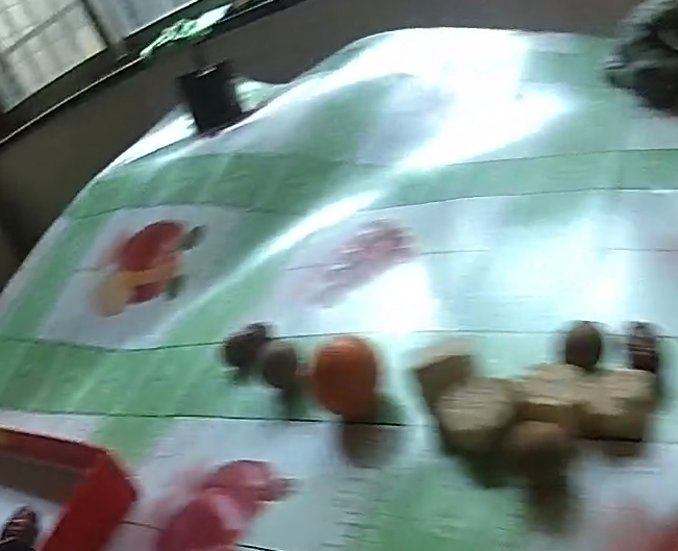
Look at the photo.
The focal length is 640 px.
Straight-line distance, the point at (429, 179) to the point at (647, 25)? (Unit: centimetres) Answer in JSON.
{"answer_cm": 23}
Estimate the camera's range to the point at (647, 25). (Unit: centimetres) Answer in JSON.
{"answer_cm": 45}
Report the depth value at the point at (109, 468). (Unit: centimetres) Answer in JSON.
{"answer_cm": 28}
